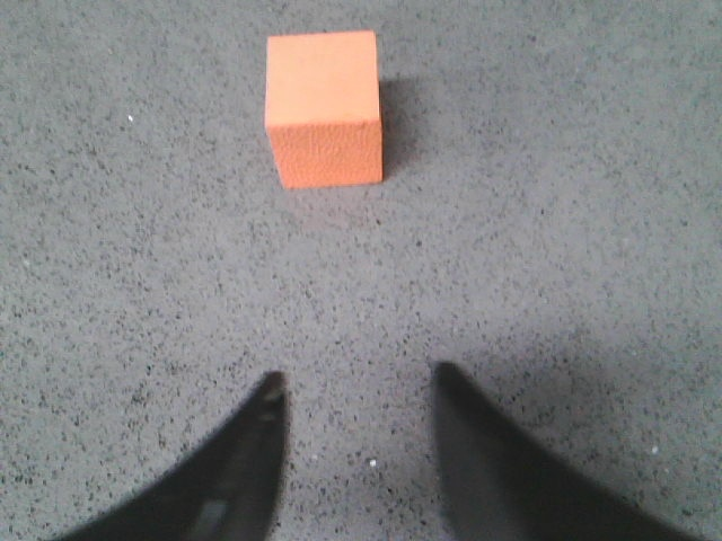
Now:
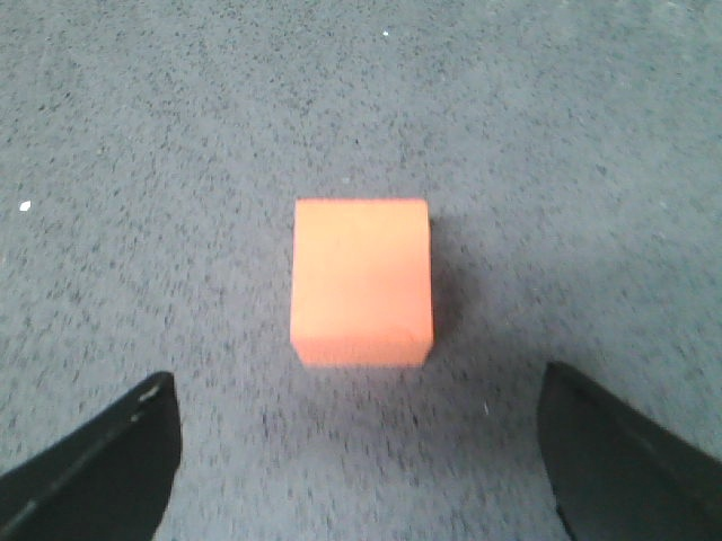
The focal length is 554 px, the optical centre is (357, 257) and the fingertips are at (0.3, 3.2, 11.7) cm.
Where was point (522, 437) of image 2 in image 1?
[468, 227]
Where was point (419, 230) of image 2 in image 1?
[368, 50]
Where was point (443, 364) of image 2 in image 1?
[401, 182]
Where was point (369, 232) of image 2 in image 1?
[327, 53]
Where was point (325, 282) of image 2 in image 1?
[292, 87]
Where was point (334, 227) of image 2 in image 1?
[298, 51]
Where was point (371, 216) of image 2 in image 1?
[328, 43]
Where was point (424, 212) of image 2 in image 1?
[372, 39]
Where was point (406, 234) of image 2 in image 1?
[358, 54]
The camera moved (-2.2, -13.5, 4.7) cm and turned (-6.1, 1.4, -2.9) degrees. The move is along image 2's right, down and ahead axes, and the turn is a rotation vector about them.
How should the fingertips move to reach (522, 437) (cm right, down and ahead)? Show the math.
Same point in image 1: (468, 227)
Lens distortion: small
With the camera's turn undone = (468, 227) rotated by (6.1, -1.4, 2.9) degrees = (458, 173)
Parallax in y = 173 - 437 = -264 px
Pixels from centre = 173 - 257 = -84 px
Depth = (focal length * move down - pixels from centre * move ahead) / parallax = (554 * (-13.5) - (-84) * 4.7) / (-264) = (-7479 - (-394.8)) / (-264) = -7084.2 / (-264) = 26.8 cm
Right of the camera = (x - centre x) * depth / focal length = (522 - 357) * 26.8 / 554 = 8.0 cm
Down from the camera = (y - centre y) * depth / focal length = (437 - 257) * 26.8 / 554 = 8.7 cm
Offset = (right, down, depth) - fingertips = (8.0, 8.7, 26.8) - (0.3, 3.2, 11.7) = (7.7, 5.5, 15.1) cm
Would the fingertips close on that exact spot? no
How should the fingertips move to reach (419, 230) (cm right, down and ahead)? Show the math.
Same point in image 1: (368, 50)
Lens distortion: small
With the camera's turn undone = (368, 50) rotated by (6.1, -1.4, 2.9) degrees = (367, -20)
Parallax in y = -20 - 230 = -250 px
Pixels from centre = -20 - 257 = -277 px
Depth = (focal length * move down - pixels from centre * move ahead) / parallax = (554 * (-13.5) - (-277) * 4.7) / (-250) = (-7479 - (-1301.9)) / (-250) = -6177.1 / (-250) = 24.7 cm
Right of the camera = (x - centre x) * depth / focal length = (419 - 357) * 24.7 / 554 = 2.8 cm
Down from the camera = (y - centre y) * depth / focal length = (230 - 257) * 24.7 / 554 = -1.2 cm
Offset = (right, down, depth) - fingertips = (2.8, -1.2, 24.7) - (0.3, 3.2, 11.7) = (2.5, -4.4, 13.0) cm
Would the fingertips close on that exact spot? no
